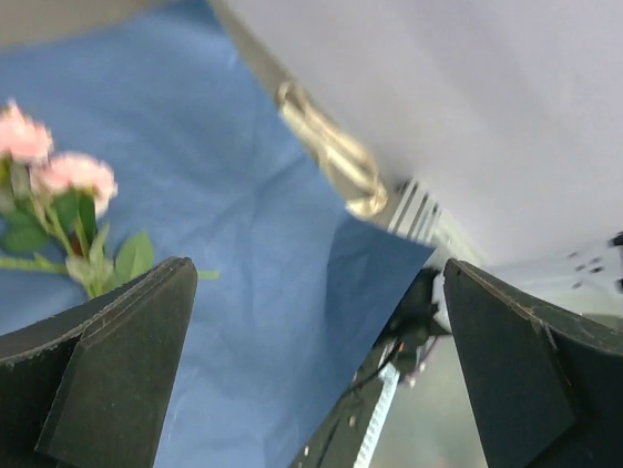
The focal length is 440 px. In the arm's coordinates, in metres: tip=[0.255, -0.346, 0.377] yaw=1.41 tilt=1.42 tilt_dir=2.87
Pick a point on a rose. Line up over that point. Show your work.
Rose: pixel (69, 170)
Where the gripper would land: (96, 382)
Error right in the image: about -0.076 m
Error up in the image: about 0.173 m
Image right, in the arm's axes = (cos(yaw), sin(yaw)) = (cos(1.41), sin(1.41)) = (0.160, 0.987)
Image up, in the arm's axes = (-sin(yaw), cos(yaw)) = (-0.987, 0.160)
Move = error right * image right + error up * image up = -0.076 * (0.160, 0.987) + 0.173 * (-0.987, 0.160) = (-0.183, -0.047) m
New position = tip + move = (0.255, -0.346) + (-0.183, -0.047) = (0.072, -0.393) m
Distance to move = sqrt((-0.183)^2 + (-0.047)^2) = 0.189 m
Lined up before moving (within 0.02 m)? 0.189 >= 0.02, so no
